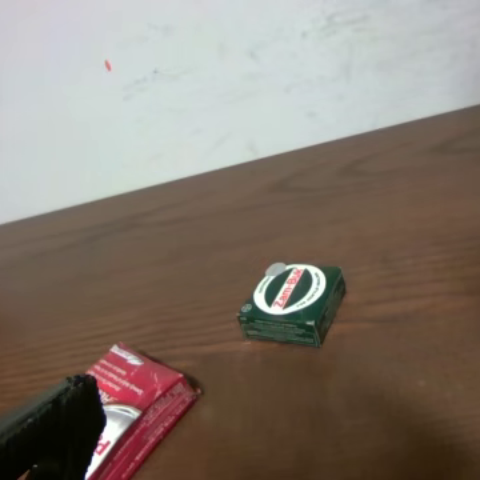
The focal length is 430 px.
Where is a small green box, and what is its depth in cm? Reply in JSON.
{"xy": [288, 311], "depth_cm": 31.1}
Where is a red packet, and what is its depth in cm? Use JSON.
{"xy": [150, 395], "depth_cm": 26.9}
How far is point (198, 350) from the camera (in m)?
0.338
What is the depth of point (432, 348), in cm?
28.8
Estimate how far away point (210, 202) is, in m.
0.544
